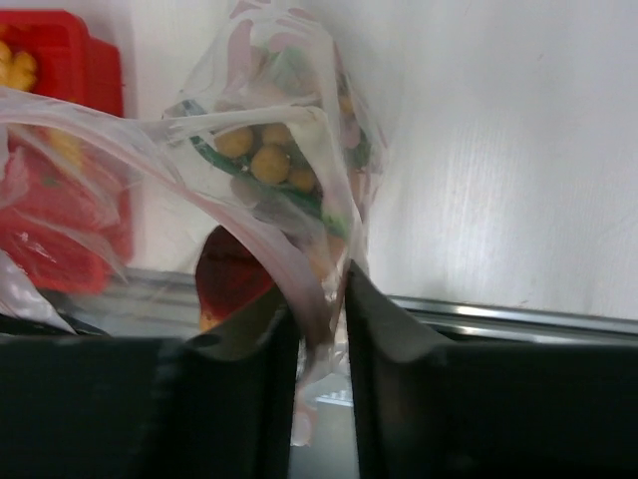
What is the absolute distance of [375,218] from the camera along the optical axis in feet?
1.443

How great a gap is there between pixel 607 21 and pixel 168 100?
46.3cm

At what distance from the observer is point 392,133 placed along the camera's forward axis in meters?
0.418

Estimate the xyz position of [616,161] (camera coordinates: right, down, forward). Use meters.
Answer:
(0.310, -0.065, 0.380)

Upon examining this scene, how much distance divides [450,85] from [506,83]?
0.056 meters

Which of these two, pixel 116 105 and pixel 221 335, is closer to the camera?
pixel 221 335

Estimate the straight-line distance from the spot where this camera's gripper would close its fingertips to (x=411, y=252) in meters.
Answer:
0.312

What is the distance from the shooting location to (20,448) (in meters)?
0.029

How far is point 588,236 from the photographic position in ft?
1.305

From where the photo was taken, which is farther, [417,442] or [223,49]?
[223,49]

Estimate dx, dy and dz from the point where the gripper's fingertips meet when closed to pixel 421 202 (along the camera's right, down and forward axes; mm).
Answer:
(122, -45, 278)

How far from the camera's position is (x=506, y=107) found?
390 mm

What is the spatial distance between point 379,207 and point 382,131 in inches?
3.26

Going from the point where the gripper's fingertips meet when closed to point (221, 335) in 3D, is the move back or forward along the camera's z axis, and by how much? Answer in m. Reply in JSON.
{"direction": "back", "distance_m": 0.061}

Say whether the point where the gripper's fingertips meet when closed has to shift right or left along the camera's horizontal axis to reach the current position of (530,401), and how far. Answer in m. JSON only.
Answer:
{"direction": "right", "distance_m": 0.021}

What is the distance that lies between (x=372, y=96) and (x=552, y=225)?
0.238 metres

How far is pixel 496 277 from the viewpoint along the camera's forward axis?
1.380 feet

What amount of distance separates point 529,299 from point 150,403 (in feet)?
1.503

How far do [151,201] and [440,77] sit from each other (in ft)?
1.193

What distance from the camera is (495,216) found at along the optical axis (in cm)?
41.3

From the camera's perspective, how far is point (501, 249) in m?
0.417

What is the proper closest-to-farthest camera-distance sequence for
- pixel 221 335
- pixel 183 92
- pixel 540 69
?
pixel 221 335
pixel 540 69
pixel 183 92

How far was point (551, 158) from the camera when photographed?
15.40 inches

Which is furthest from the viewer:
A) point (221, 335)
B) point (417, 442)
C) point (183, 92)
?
point (183, 92)

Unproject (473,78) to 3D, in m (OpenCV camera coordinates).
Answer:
(0.165, -0.151, 0.391)

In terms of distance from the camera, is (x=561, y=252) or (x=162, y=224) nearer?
(x=561, y=252)

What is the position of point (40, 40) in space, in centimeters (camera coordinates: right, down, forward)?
(-29.1, -19.9, 42.1)
